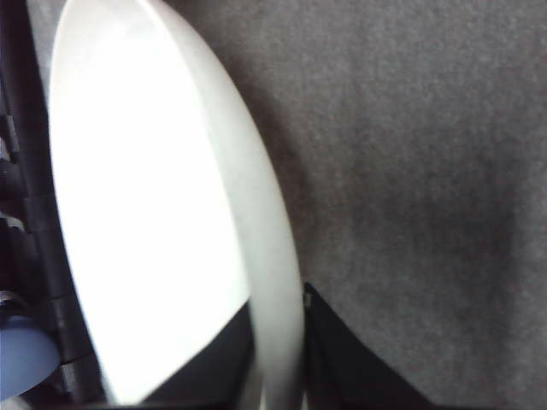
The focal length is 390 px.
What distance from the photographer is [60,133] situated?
21.2 centimetres

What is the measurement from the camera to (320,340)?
0.300 feet

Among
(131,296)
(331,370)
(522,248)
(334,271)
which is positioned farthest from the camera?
(131,296)

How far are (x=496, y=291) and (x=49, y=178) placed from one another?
10.46 inches

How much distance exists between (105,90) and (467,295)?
182 mm

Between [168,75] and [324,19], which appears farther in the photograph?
[168,75]

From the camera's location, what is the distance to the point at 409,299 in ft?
0.423

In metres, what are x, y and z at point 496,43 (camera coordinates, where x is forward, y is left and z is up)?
(0.099, -0.054, 0.041)

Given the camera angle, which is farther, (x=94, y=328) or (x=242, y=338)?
(x=94, y=328)

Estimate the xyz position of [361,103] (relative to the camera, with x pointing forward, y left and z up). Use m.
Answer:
(0.124, -0.025, 0.032)

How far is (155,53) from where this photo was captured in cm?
16.3

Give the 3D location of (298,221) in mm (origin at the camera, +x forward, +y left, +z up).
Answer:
(150, -5, -7)

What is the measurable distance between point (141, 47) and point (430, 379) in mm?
170

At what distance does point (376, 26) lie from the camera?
116 millimetres

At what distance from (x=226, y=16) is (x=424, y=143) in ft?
0.294

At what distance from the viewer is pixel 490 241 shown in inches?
4.33

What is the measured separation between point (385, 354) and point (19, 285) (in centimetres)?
26.8

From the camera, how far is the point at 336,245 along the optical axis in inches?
5.57

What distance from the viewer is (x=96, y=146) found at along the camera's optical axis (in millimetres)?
213

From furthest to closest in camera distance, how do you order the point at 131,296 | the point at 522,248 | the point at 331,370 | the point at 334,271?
the point at 131,296 > the point at 334,271 > the point at 522,248 > the point at 331,370

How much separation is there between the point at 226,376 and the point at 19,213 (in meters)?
0.241

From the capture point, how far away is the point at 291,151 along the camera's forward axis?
0.144 meters
